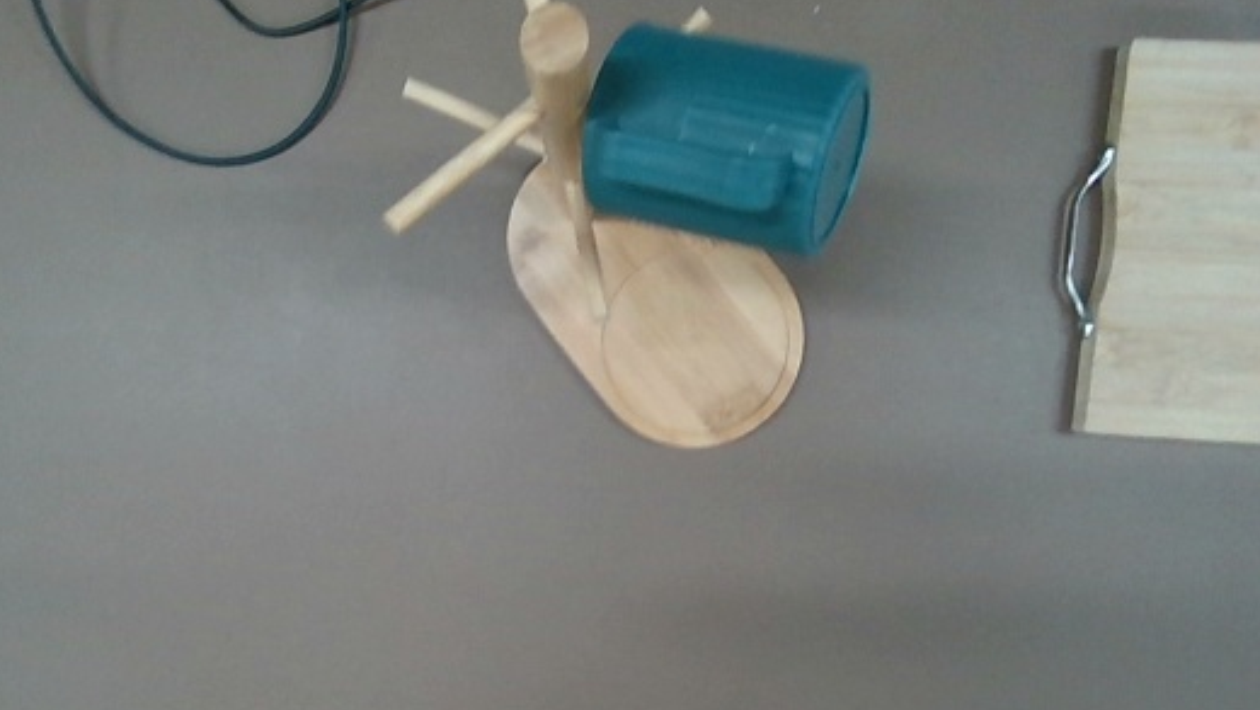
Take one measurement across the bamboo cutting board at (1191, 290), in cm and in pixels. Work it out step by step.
Real size ≈ 23.7 cm
Endpoints: (1186, 436), (1201, 41)
Size in the image = √((1201 − 1186)² + (436 − 41)²) = 395 px
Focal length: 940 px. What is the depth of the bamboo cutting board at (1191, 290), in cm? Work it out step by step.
Depth = focal length × real size / size in the image = 940 × 23.7 / 395 = 56.4 cm
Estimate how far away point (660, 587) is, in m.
0.633
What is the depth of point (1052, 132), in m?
0.586
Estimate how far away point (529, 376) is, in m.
0.625
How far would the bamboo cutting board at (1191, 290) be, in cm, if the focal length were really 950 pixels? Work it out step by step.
Depth = focal length × real size / size in the image = 950 × 23.7 / 395 = 57.0 cm
